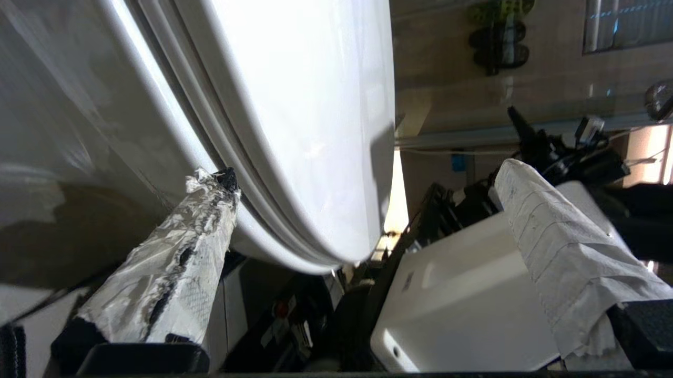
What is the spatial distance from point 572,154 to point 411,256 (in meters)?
0.332

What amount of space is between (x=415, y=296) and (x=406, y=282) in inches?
1.67

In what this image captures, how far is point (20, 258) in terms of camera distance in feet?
1.404

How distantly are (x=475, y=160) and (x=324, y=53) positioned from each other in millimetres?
1037

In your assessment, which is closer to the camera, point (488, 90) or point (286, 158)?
point (286, 158)

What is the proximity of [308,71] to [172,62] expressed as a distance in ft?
0.297

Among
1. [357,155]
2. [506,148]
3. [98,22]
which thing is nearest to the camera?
[98,22]

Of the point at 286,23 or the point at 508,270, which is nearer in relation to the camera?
the point at 286,23

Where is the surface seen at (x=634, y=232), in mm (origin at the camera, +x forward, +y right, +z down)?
(308, 270, 36)

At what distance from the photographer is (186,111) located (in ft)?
0.544

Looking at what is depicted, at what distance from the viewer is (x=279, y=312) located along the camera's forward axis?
20.47 inches

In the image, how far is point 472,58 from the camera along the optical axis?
1301 millimetres

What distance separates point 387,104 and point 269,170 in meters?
0.251

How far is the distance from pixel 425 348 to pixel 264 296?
24.1 cm

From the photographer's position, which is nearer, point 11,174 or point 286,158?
point 286,158

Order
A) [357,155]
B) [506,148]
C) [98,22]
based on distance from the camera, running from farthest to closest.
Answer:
[506,148] → [357,155] → [98,22]

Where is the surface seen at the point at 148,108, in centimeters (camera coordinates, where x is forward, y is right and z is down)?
(16.4, -9.2, -4.1)

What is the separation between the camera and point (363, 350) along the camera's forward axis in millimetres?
378

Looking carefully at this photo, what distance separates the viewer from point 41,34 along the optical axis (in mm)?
163

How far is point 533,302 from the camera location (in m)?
0.308

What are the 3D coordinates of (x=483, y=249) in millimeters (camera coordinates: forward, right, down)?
(368, 157, 61)

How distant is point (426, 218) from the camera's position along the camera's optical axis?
2.029 feet

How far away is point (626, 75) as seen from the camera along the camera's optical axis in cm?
115.9
